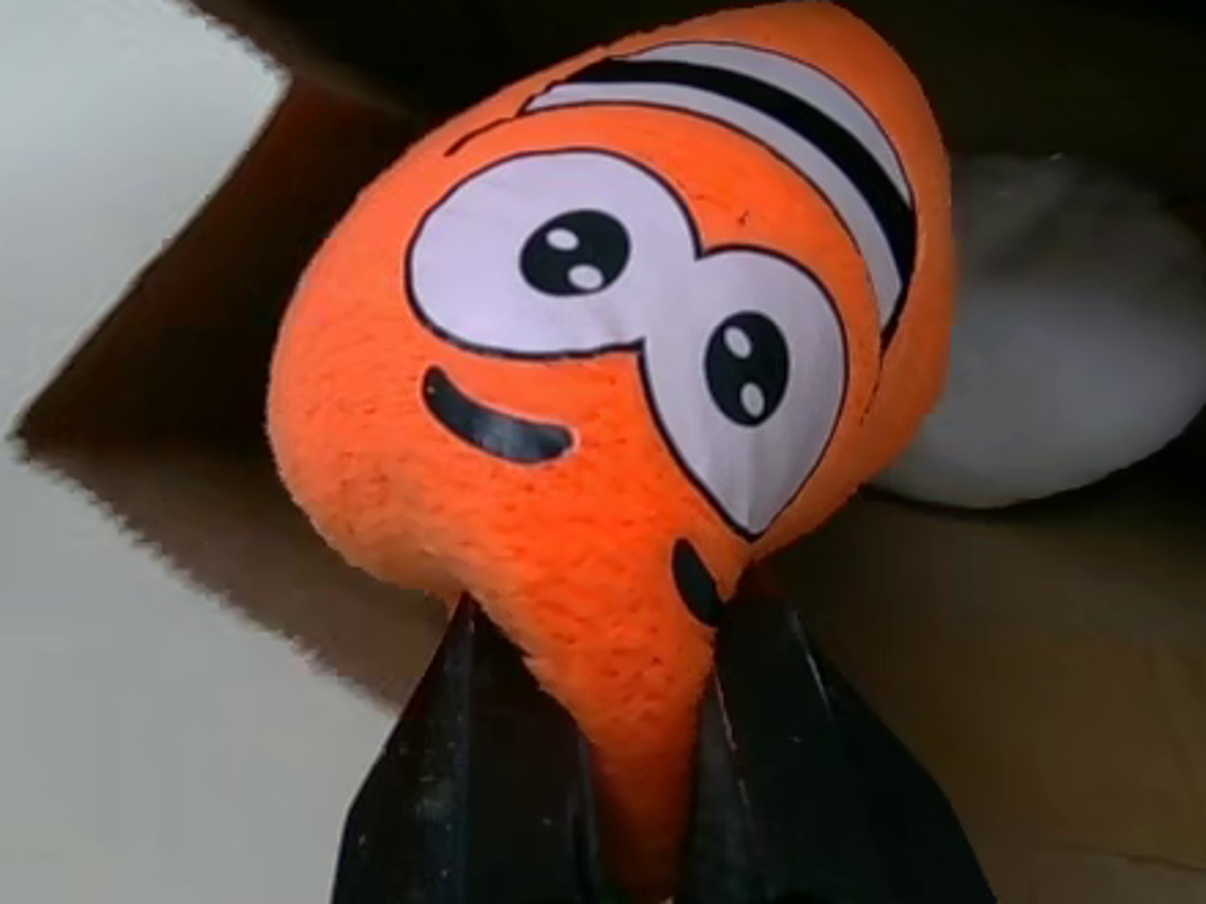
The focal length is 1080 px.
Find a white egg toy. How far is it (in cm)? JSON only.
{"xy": [1078, 335], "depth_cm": 17.5}
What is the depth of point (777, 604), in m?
0.07
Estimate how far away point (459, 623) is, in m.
0.07
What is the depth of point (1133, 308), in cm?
17.4
